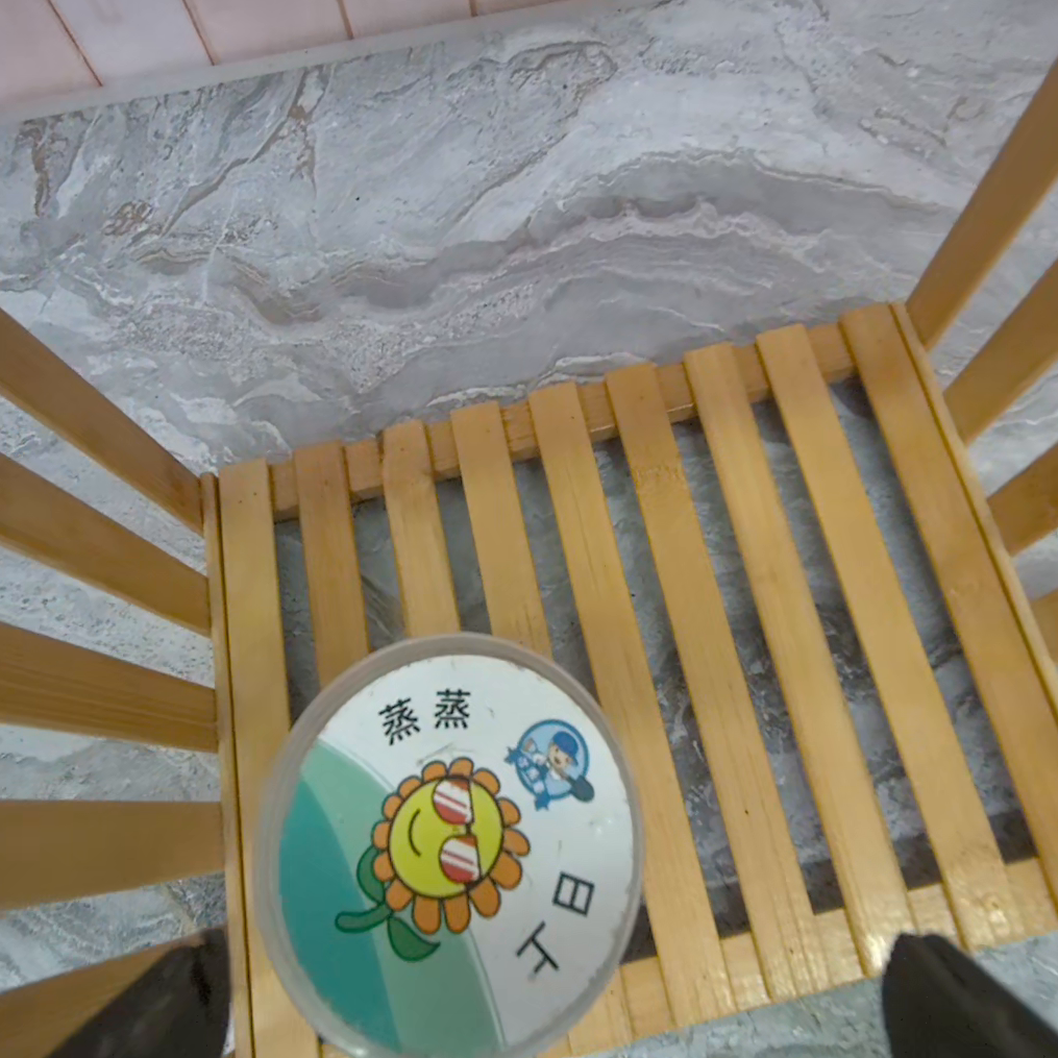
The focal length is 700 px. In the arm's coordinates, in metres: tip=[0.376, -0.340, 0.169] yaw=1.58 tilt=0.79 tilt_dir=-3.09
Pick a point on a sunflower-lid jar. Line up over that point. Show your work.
Sunflower-lid jar: pixel (456, 859)
Spot straight below the gripper: (567, 914)
Offset right in the image ~ -0.022 m
Offset up in the image ~ 0.009 m
Image right, in the arm's axes = (cos(yaw), sin(yaw)) = (cos(1.58), sin(1.58)) = (-0.009, 1.000)
Image up, in the arm's axes = (-sin(yaw), cos(yaw)) = (-1.000, -0.009)
Move = offset right * image right + offset up * image up = -0.022 * (-0.009, 1.000) + 0.009 * (-1.000, -0.009) = (-0.009, -0.022) m
Target = tip + move = (0.376, -0.340) + (-0.009, -0.022) = (0.367, -0.362) m
Length of the move = sqrt((-0.009)**2 + (-0.022)**2) = 0.024 m
Lined up already (within 0.02 m)? 0.024 >= 0.02, so no
